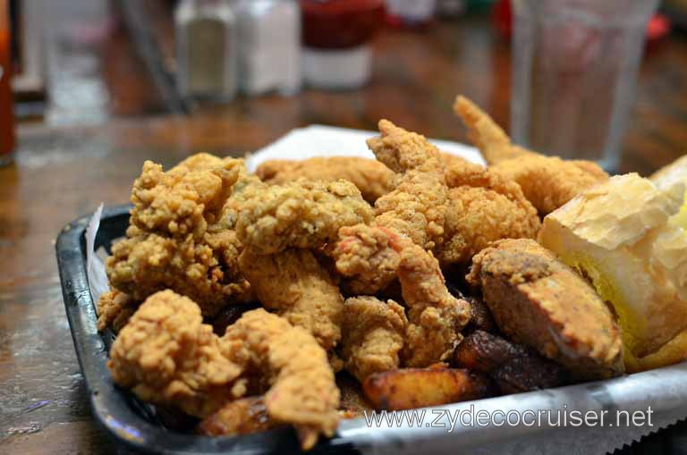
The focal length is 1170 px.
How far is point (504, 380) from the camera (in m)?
0.517
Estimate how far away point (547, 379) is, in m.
0.512
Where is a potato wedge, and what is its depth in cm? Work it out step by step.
Location: (424, 387)
Edges: (363, 391), (490, 383)
Apparent size = sqrt((490 - 363)^2 + (391 - 383)^2) = 127 px
True size ≈ 5.5 cm
Distance from the camera = focal length * true size / apparent size = 1170 * 5.5 / 127 = 50.7 cm
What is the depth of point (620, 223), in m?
0.543
